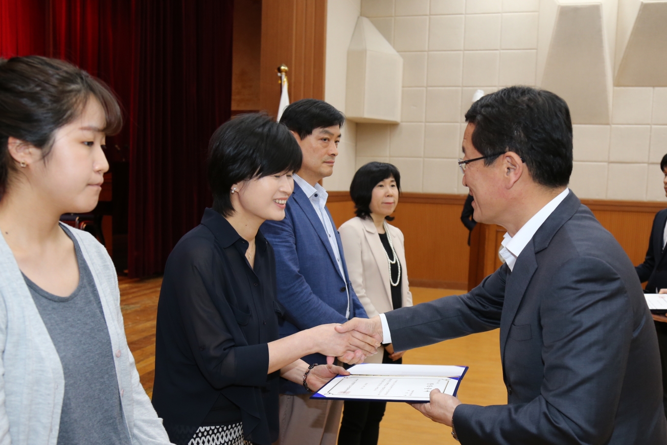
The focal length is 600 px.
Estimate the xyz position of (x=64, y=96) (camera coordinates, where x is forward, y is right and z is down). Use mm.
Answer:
(1110, -497, -232)

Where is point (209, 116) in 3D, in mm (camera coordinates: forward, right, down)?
(8706, -1795, -1529)

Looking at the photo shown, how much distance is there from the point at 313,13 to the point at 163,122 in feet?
9.45

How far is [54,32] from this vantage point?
26.0 feet

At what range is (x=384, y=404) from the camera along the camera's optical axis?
2.81 meters

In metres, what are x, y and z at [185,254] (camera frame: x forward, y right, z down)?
(1.58, -0.39, 0.09)

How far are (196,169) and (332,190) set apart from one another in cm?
247

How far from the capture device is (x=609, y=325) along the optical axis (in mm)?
1179

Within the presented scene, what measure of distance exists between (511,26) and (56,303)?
7418mm

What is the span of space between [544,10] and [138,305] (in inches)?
231

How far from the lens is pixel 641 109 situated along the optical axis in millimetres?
7130

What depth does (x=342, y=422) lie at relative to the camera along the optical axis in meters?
2.72

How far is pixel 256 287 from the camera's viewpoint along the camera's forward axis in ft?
5.67

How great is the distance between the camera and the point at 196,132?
863 centimetres

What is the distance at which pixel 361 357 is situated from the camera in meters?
2.07

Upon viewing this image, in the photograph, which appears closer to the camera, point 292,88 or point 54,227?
point 54,227

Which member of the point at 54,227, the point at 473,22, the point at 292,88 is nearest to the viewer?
the point at 54,227

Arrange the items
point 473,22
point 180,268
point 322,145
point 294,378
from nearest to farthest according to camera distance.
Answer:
point 180,268, point 294,378, point 322,145, point 473,22

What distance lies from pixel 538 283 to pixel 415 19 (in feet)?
23.4

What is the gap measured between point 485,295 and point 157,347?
3.39ft

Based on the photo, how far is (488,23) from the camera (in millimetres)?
7573

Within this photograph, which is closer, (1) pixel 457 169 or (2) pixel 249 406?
(2) pixel 249 406

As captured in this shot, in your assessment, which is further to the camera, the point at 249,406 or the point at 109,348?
the point at 249,406
